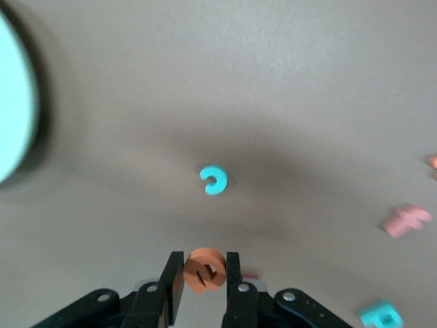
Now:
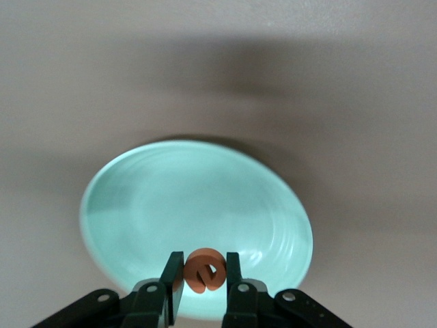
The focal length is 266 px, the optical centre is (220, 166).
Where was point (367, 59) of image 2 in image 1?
out of view
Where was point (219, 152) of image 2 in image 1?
out of view
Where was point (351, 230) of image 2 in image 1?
[91, 134]
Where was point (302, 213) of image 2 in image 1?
[27, 77]
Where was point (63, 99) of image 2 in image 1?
out of view
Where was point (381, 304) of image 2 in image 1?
[115, 238]
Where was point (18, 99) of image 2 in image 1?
out of view
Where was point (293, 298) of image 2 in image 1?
on the gripper
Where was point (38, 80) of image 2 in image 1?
out of view
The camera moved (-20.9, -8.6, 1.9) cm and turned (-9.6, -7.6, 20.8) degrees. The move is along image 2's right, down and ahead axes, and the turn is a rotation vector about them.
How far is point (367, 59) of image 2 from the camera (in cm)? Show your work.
In image 1: out of view, so can't triangulate
Estimated depth ≈ 16.5 cm
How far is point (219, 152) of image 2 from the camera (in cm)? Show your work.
In image 1: out of view, so can't triangulate
Estimated depth ≈ 19.3 cm
